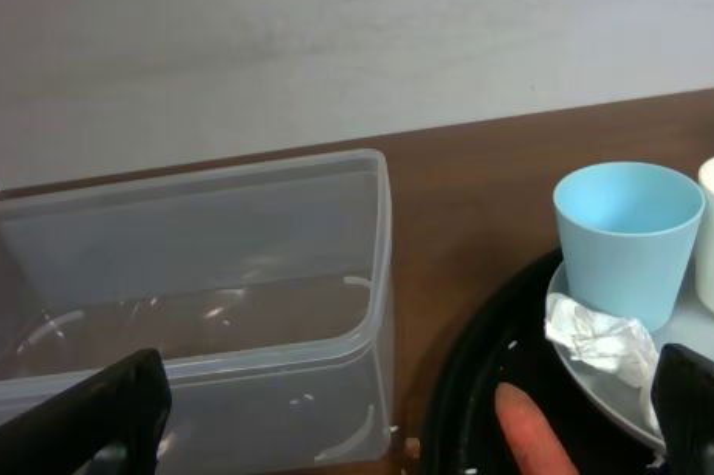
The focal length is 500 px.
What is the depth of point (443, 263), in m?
0.40
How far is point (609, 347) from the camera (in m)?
0.26
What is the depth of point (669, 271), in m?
0.27
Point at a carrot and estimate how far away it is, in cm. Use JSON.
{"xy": [535, 446], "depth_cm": 23.1}
